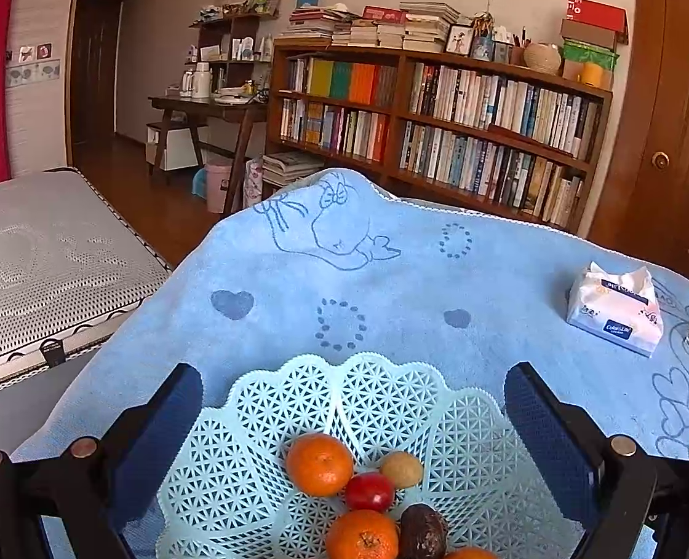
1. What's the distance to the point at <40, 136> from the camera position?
2298 mm
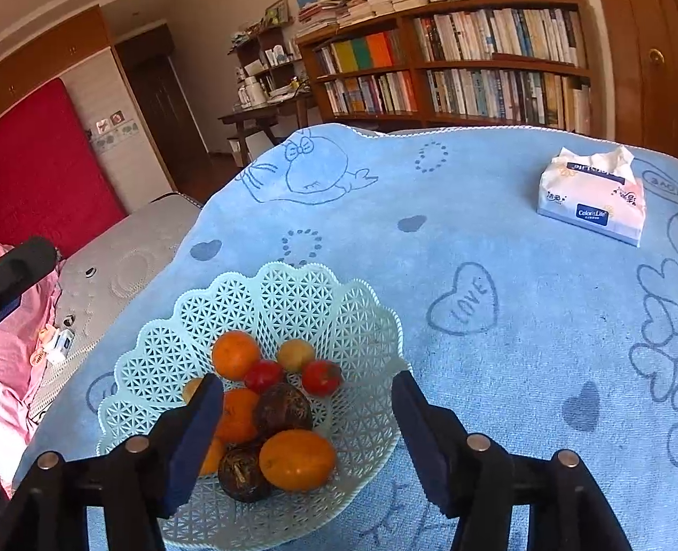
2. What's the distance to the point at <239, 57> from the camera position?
2361 mm
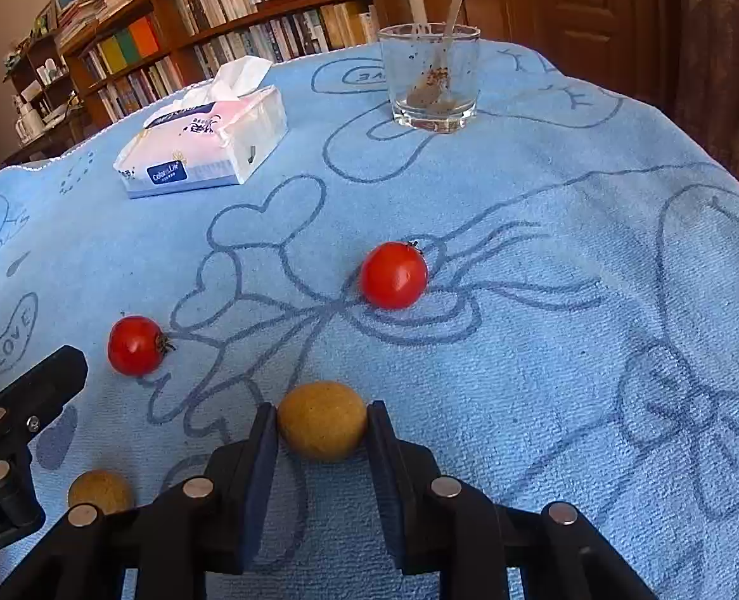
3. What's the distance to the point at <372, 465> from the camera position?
100 mm
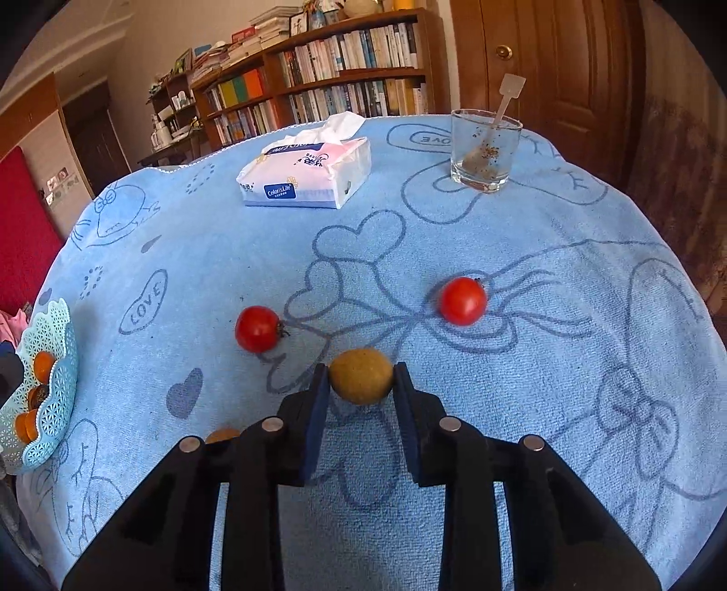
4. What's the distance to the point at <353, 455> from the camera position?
118 mm
